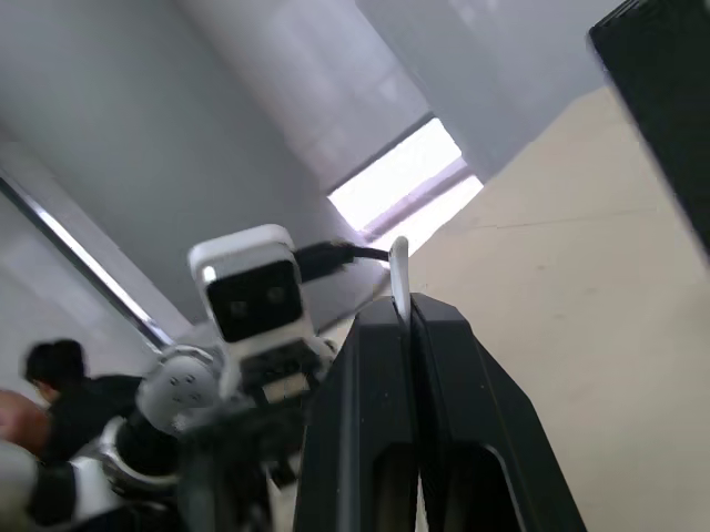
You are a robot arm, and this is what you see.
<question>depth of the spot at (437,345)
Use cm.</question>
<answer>7.0 cm</answer>
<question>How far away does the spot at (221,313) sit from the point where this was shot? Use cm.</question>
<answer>20.0 cm</answer>
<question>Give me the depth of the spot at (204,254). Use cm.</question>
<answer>19.8 cm</answer>
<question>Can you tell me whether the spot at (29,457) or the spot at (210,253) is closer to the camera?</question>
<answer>The spot at (210,253)</answer>
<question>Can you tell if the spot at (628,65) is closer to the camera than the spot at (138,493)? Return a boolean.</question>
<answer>True</answer>
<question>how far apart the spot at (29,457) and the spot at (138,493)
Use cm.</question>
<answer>8.2 cm</answer>
